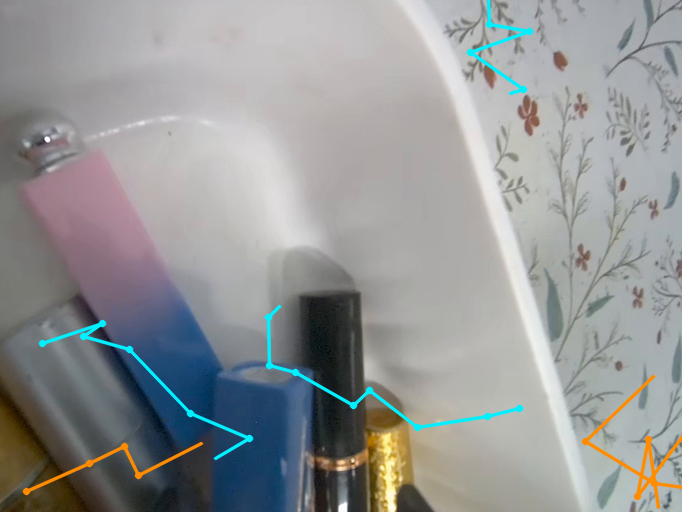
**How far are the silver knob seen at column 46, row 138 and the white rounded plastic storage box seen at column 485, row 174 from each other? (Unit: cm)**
9.0 centimeters

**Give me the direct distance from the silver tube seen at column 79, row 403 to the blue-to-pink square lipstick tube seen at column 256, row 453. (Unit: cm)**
4.0 centimeters

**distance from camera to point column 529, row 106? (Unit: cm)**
21.3 centimeters

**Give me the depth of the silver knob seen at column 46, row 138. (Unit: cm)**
7.8 centimeters

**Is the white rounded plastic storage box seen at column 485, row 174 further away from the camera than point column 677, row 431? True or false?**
false

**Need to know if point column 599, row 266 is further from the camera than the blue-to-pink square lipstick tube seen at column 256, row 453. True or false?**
true

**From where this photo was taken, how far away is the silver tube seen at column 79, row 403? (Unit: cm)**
8.1 centimeters

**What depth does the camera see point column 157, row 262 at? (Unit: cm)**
9.2 centimeters

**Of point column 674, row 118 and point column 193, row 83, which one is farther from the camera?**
point column 674, row 118

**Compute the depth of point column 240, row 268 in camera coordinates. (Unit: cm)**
12.0 centimeters

